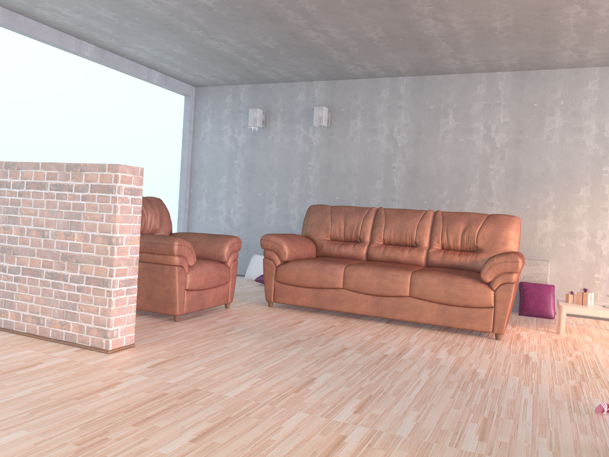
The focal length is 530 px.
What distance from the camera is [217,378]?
2626 mm

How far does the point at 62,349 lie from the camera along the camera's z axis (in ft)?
9.73

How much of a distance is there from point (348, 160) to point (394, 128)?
2.13 feet

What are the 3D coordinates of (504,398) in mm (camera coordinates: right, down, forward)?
(983, 837, 2599)

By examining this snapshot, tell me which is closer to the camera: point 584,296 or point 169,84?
point 584,296

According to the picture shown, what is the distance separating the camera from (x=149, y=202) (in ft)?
15.0

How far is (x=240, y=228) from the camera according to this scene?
6825 mm

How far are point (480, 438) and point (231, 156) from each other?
17.6 ft

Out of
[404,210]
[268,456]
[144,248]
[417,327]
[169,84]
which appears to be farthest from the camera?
[169,84]

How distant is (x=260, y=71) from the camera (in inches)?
241

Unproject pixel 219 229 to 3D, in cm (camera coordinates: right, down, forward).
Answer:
(-113, 2, 696)

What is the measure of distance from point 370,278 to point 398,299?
0.89 ft

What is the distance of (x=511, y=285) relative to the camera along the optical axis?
387cm

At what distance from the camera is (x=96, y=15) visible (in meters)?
4.61

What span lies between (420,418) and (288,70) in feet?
15.1

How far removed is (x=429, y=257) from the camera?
15.4ft

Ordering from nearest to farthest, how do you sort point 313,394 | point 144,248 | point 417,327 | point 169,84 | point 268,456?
1. point 268,456
2. point 313,394
3. point 144,248
4. point 417,327
5. point 169,84

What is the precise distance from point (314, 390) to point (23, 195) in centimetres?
213

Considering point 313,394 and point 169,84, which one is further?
point 169,84

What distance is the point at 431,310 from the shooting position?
4.11m

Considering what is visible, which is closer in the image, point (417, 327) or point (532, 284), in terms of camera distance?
point (417, 327)

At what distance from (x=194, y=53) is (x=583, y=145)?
4.08 metres

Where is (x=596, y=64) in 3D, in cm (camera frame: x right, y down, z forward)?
(283, -158, 510)
